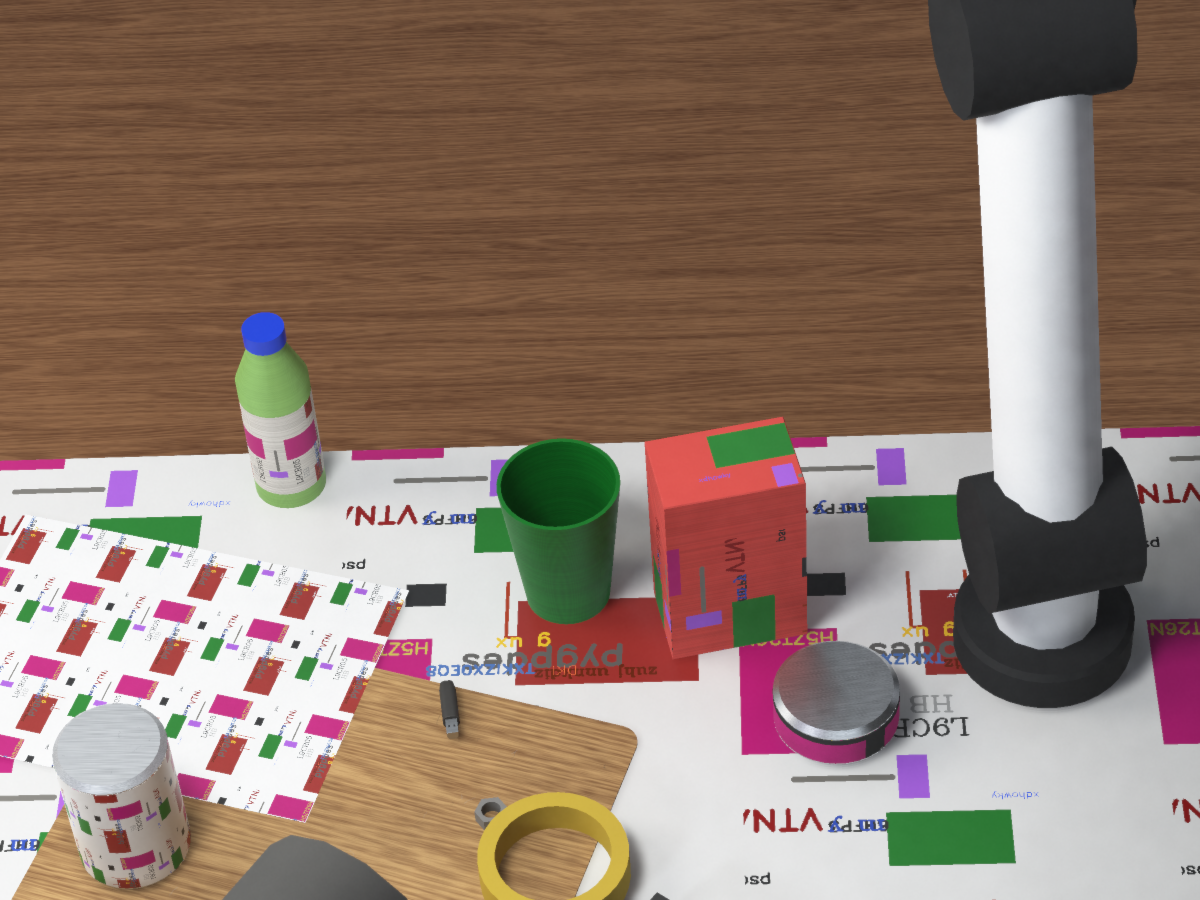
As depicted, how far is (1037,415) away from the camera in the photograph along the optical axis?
2.027m

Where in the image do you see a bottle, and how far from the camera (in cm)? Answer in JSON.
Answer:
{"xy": [278, 416], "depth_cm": 225.4}

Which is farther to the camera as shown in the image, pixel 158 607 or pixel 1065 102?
pixel 158 607

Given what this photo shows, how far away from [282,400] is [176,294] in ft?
3.886

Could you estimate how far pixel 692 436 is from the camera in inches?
84.12

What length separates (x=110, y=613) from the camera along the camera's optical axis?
226.1 centimetres

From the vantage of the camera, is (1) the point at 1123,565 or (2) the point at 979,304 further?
(2) the point at 979,304

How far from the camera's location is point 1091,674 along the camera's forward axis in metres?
2.139

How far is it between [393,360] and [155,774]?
1321 millimetres

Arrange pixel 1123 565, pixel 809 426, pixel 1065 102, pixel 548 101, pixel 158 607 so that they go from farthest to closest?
pixel 548 101
pixel 809 426
pixel 158 607
pixel 1123 565
pixel 1065 102

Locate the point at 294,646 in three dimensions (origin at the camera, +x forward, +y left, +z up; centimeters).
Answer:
(223.1, 21.3, -13.7)

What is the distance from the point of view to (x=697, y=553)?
2132mm

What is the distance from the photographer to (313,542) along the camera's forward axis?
2300 millimetres

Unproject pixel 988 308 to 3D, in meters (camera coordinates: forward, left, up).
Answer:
(2.015, -0.245, 0.089)

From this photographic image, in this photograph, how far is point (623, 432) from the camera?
322.5 centimetres

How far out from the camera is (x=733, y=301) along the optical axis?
3347 millimetres

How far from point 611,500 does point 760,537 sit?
106 millimetres

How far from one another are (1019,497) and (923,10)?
1679mm
